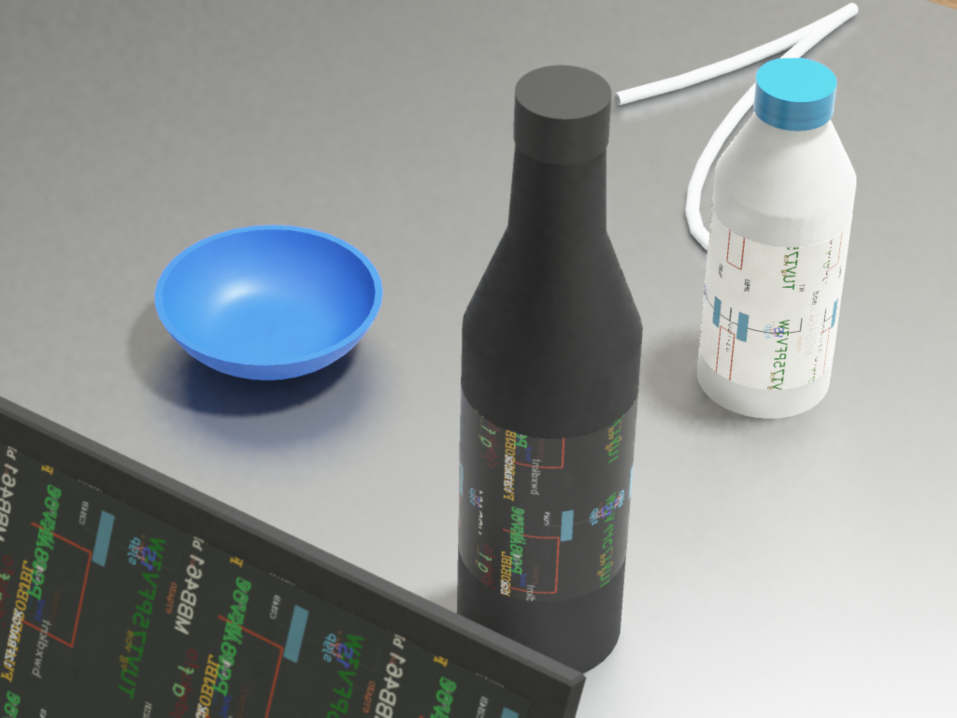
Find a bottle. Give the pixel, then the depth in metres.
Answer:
[550,391], 0.853 metres

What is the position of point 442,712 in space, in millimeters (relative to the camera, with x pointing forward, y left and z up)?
(665, 9, -89)

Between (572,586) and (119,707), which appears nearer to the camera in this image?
(119,707)

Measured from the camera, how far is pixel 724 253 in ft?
3.329

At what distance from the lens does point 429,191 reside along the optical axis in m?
1.168

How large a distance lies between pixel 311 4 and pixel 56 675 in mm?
618

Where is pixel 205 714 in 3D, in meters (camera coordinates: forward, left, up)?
(0.703, 0.073, -0.095)

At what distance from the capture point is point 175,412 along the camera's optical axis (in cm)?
104.8

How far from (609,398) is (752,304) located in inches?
6.71

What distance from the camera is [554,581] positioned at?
0.908 metres

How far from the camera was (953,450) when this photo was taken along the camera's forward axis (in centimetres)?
104.0

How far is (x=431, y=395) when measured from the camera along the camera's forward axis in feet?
3.475

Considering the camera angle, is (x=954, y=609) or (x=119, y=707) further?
(x=954, y=609)

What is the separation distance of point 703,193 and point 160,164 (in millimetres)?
243

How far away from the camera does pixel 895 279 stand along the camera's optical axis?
1124mm

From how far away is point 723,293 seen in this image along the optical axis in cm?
102.5

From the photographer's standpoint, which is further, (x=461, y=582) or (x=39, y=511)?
(x=461, y=582)

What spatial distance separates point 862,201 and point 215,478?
0.330m
